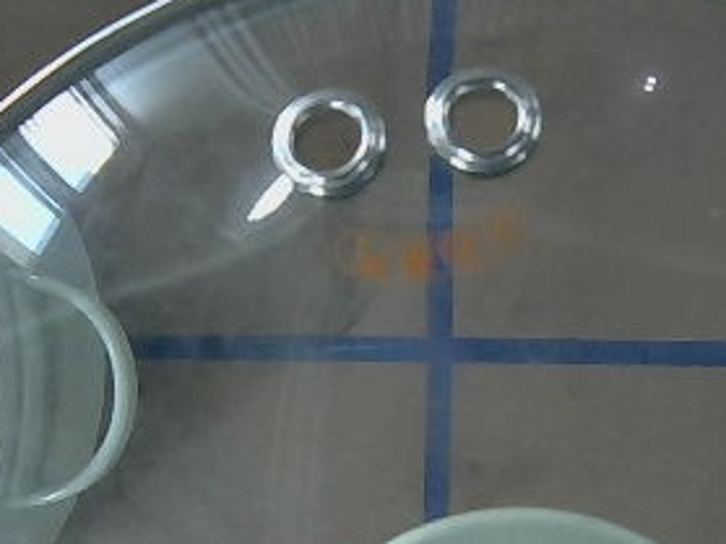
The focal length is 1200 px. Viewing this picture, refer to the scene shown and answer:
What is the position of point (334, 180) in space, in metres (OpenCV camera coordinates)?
(-0.006, -0.018, 0.243)

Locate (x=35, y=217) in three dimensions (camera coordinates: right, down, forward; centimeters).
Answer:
(-5.4, -0.9, 20.5)

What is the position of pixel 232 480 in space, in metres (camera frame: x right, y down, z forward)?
(-0.044, 0.070, 0.405)

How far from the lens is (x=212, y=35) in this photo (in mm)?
193

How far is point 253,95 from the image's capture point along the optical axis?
206 millimetres

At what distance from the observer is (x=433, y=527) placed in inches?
6.07

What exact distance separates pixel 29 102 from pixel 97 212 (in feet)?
0.094

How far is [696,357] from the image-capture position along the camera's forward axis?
46.6 cm

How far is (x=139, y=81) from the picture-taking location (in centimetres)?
19.5

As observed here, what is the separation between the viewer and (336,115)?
0.726 feet

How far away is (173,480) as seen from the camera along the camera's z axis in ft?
1.262

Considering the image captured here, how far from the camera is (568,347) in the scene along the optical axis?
46.0 cm

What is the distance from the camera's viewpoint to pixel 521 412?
1.507ft
